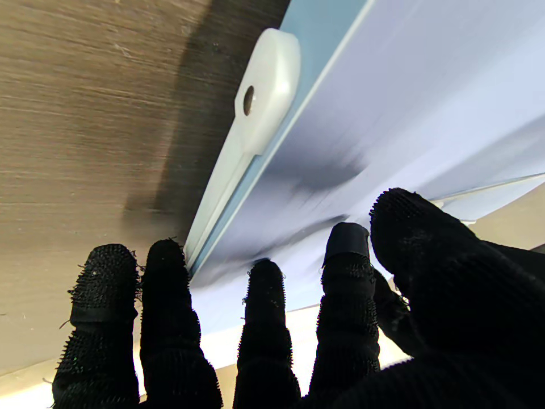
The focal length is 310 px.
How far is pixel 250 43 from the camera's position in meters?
0.084

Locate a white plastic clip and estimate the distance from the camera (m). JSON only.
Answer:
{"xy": [260, 94], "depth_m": 0.072}

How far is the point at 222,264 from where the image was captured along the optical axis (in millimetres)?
134

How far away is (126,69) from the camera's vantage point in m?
0.079

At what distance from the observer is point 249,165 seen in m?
0.086

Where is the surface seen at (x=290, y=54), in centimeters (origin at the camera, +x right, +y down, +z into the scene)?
(0.4, -3.2, 6.7)

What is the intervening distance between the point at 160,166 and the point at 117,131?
2.3 centimetres

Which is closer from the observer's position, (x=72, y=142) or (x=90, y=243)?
(x=72, y=142)

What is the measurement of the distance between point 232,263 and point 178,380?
50 millimetres

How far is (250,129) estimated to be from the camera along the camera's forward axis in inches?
3.03

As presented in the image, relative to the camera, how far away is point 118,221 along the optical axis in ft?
0.452

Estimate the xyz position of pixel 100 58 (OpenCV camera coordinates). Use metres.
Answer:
(-0.043, -0.036, 0.074)

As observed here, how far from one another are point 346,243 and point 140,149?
0.093 meters

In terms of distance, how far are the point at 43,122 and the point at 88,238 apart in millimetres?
74

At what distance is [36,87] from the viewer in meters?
0.075

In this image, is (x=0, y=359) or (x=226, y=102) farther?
(x=0, y=359)

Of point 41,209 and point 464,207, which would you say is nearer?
point 41,209

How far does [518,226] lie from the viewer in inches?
15.98
